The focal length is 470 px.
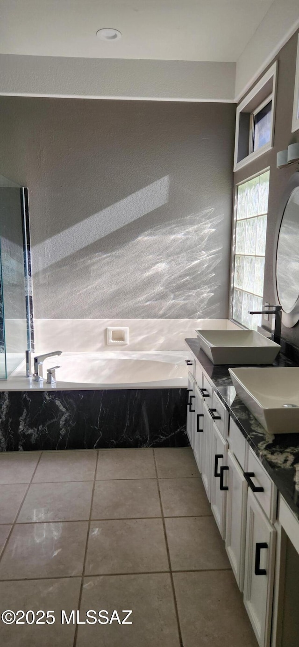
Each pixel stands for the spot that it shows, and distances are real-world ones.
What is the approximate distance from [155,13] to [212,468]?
2662 millimetres

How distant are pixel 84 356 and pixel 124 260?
849mm

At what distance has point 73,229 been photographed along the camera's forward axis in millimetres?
3807

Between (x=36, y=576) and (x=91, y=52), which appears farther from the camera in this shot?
(x=91, y=52)

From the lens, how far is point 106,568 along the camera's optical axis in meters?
1.96

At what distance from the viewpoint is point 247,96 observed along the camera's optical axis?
3.36 m

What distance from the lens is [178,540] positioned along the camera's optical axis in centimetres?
214

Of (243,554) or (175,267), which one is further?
(175,267)

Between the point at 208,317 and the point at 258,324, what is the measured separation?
759mm

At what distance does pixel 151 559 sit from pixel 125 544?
0.15 m

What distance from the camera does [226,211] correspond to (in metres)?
3.87

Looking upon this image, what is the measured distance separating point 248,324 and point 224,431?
1752 millimetres

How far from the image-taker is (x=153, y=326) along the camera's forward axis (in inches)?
155

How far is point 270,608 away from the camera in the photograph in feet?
4.31

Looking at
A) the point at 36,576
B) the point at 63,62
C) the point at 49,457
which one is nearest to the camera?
the point at 36,576

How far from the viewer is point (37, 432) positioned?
300cm

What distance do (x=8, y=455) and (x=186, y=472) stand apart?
3.74ft

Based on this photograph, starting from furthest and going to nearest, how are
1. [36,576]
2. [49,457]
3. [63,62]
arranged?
[63,62]
[49,457]
[36,576]

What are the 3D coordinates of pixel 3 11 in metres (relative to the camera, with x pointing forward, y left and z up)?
(2.84, 0.88, 1.88)

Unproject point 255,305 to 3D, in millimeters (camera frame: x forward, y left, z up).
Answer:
(3318, -746, 128)

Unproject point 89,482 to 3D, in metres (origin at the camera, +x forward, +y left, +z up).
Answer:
(2.65, 0.34, -0.90)

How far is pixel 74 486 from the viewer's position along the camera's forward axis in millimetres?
2609

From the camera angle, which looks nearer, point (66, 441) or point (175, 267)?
point (66, 441)
